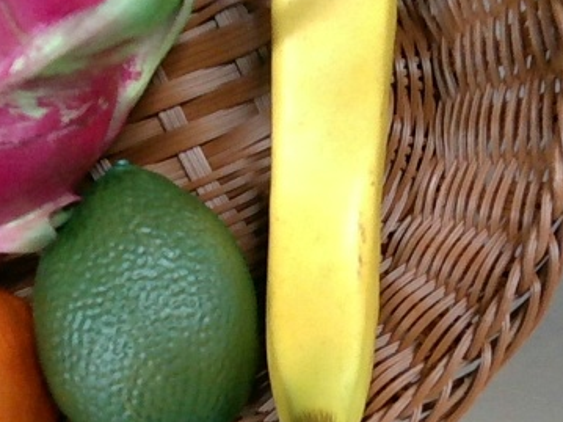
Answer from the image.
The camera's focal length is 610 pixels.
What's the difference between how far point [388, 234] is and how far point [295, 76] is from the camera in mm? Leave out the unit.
42
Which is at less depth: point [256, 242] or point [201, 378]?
point [201, 378]
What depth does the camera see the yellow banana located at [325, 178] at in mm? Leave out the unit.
177
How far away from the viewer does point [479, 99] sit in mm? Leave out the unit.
197
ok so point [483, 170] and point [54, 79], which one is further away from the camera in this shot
point [483, 170]
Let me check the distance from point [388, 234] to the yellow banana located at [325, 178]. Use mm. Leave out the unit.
51
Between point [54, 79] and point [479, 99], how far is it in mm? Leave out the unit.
129
